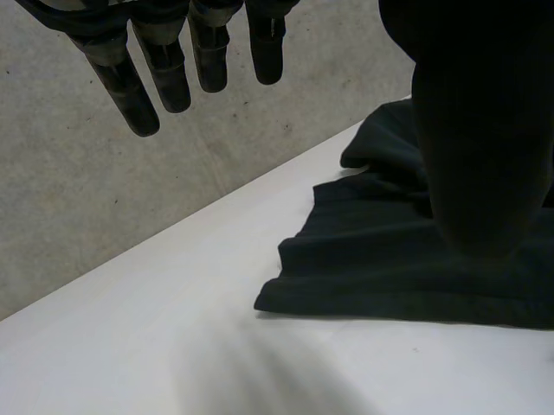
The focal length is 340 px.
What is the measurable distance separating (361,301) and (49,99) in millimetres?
632

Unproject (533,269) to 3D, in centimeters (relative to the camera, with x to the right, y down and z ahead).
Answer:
(18.2, 4.2, 24.0)

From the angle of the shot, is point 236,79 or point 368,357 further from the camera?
point 236,79

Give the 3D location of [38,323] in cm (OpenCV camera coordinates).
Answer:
(-38.2, 18.1, 53.7)

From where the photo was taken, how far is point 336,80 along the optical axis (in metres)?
0.867

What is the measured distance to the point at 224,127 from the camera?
2.477ft

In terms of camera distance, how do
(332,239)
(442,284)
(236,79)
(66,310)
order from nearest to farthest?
(442,284)
(332,239)
(66,310)
(236,79)

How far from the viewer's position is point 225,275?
429 millimetres

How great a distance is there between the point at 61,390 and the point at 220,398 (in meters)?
0.205

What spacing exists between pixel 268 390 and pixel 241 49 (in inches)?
27.39

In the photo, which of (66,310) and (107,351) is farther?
(66,310)

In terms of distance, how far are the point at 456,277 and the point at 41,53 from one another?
713 mm

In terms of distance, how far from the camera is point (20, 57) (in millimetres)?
570

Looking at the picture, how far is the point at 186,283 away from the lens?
0.455 m

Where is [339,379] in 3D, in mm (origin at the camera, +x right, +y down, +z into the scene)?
(43, 116, 232)

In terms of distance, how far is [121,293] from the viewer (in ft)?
1.679

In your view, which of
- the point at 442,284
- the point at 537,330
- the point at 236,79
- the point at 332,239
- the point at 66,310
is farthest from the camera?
the point at 236,79

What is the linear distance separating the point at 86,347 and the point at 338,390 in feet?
1.070

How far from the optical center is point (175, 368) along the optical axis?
30.9 cm

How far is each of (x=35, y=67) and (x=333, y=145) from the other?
597mm

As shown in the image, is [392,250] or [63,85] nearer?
[392,250]

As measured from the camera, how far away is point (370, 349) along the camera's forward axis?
0.244 metres

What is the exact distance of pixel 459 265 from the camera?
0.903 ft
